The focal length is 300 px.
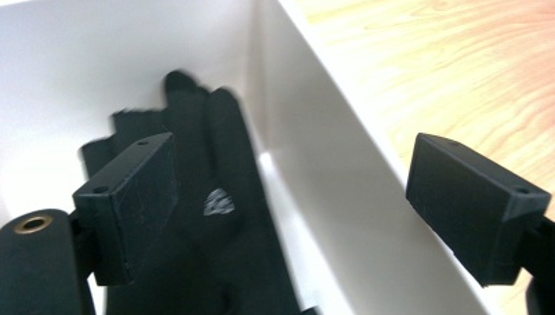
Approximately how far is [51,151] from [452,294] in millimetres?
260

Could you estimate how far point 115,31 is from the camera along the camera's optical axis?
6.51 inches

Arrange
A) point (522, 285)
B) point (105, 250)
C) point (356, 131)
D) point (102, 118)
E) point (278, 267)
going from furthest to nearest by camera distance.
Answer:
point (522, 285) > point (102, 118) > point (278, 267) > point (356, 131) > point (105, 250)

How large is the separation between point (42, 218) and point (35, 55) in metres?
0.141

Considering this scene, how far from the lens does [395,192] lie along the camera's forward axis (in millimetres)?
124

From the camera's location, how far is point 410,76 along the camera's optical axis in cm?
34.3

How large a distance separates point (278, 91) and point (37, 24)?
13.6cm

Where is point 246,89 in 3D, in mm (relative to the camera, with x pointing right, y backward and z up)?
(-26, -245, 56)

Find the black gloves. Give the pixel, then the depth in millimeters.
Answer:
(216, 218), 200 millimeters

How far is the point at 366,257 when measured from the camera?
7.09 inches

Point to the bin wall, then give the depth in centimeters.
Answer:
(326, 198), 19.9 centimeters

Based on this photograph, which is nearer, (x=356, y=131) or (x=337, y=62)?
(x=356, y=131)

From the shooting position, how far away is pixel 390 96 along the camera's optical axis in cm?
32.7

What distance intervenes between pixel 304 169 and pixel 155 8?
13.6 centimetres

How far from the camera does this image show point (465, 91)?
1.141 ft

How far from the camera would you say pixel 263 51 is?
0.202 meters

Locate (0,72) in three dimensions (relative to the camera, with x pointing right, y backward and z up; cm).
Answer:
(-14.9, -15.7, 4.6)

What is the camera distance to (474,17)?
0.411 meters
